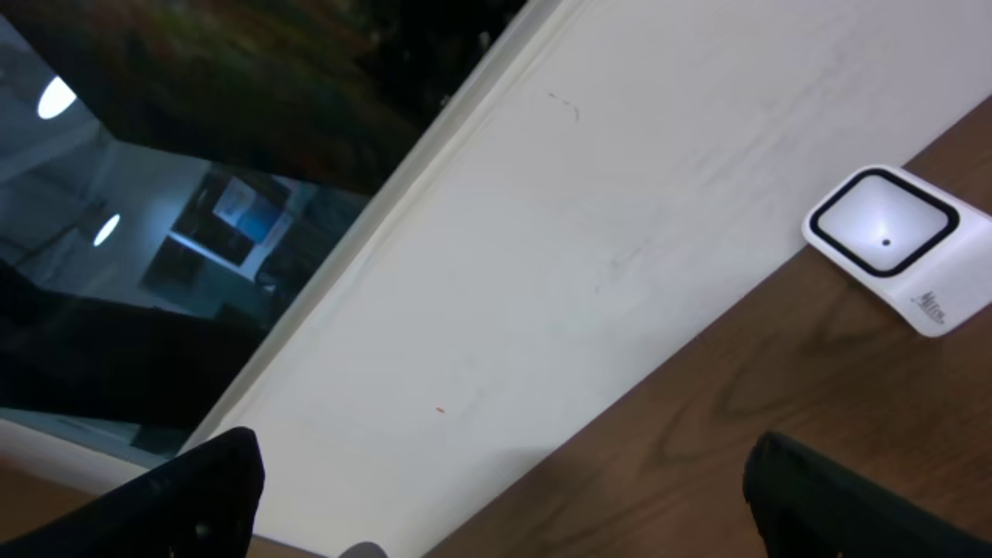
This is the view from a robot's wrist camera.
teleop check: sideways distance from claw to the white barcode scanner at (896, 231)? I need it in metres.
right 0.312
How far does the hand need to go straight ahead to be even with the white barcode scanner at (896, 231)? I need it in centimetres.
29.8
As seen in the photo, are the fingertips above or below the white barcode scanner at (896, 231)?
below
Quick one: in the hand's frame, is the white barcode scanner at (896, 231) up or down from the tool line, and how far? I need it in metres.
down 0.066
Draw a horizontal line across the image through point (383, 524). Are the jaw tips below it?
no
